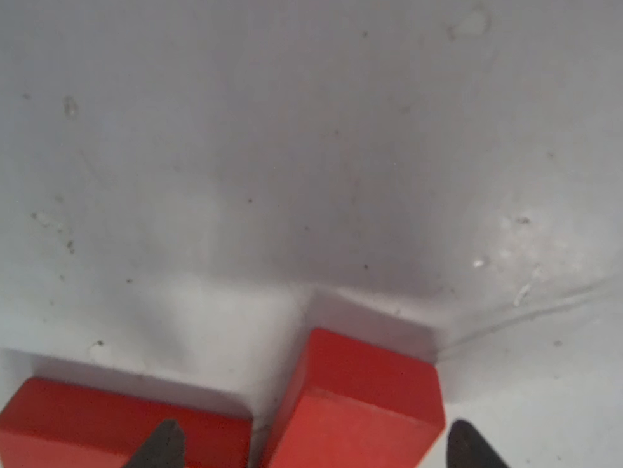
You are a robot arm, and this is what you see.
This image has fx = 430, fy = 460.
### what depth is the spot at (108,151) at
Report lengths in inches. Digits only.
3.1

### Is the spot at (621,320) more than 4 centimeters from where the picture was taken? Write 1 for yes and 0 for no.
1

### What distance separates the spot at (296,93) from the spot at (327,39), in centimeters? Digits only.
0.9

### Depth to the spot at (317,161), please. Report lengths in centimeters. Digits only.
7.6

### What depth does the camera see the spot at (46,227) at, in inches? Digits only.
3.5

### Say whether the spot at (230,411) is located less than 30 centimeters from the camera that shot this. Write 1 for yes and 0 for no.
1

